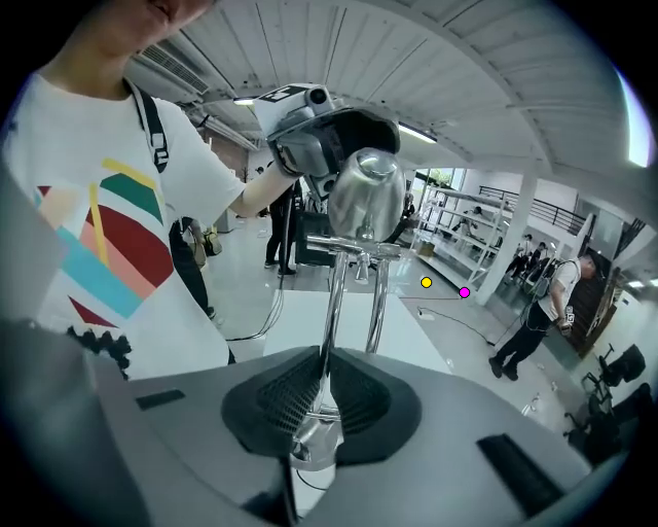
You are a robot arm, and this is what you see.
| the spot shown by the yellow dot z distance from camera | 269 cm |
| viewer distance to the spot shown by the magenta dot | 237 cm |
